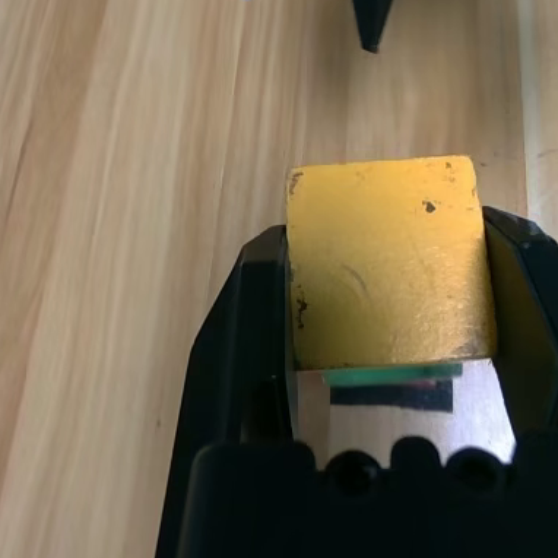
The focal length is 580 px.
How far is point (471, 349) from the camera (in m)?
0.11
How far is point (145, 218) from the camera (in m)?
0.28
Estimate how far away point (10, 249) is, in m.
0.27
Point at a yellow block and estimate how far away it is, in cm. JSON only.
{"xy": [386, 234], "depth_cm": 11.6}
